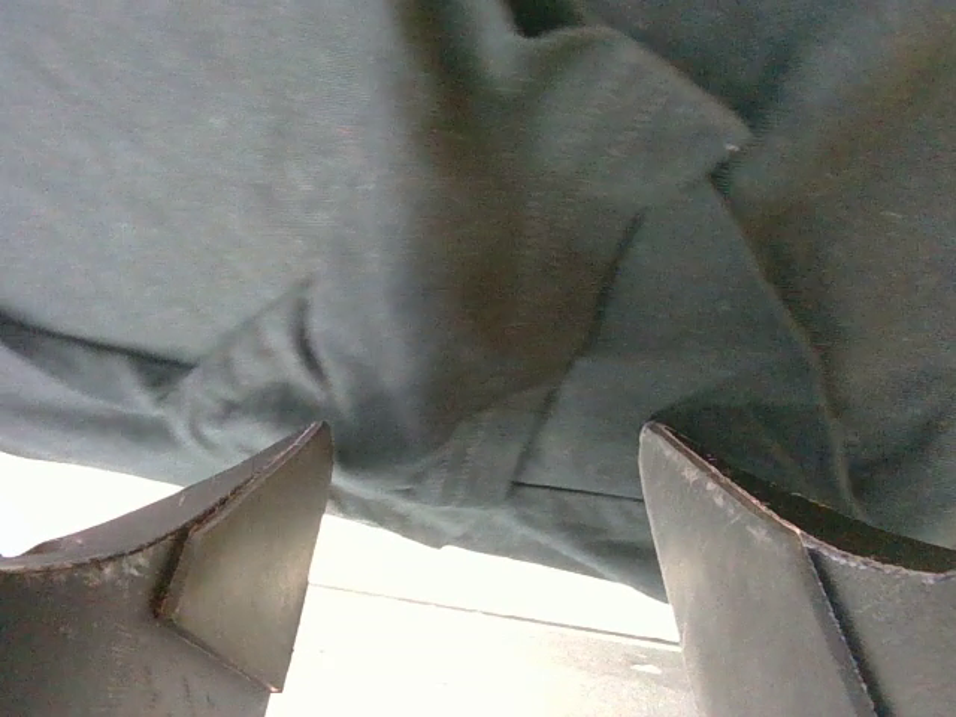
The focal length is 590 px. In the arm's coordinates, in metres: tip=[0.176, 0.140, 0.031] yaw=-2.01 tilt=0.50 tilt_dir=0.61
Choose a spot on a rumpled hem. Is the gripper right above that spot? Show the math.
Rumpled hem: at (493, 374)
Spot straight below the gripper: (513, 398)
Offset right in the picture ≈ -0.005 m
Offset up in the picture ≈ 0.009 m
Picture right, in the arm's axes = (cos(yaw), sin(yaw)) = (cos(-2.01), sin(-2.01)) = (-0.425, -0.905)
Picture up, in the arm's axes = (-sin(yaw), cos(yaw)) = (0.905, -0.425)
Move = offset right * picture right + offset up * picture up = -0.005 * (-0.425, -0.905) + 0.009 * (0.905, -0.425) = (0.010, 0.001) m
Goal = tip + move = (0.176, 0.140) + (0.010, 0.001) = (0.186, 0.141) m
Length of the move = sqrt(0.010^2 + 0.001^2) = 0.010 m
Lined up (within 0.02 m)? 0.010 < 0.02, so yes
